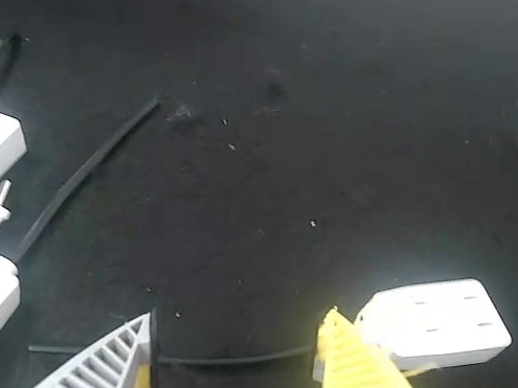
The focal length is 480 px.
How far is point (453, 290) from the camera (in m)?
0.194
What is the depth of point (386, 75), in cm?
30.8
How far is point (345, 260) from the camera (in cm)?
22.2
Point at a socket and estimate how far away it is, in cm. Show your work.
Position in the image: (432, 322)
Edge pixels: (424, 283), (440, 368)
Apparent size = √((440 - 424)² + (368 - 283)²) = 86 px
Physical size ≈ 3.4 cm
Distance = focal length · physical size / apparent size = 480 · 3.4 / 86 = 19.0 cm
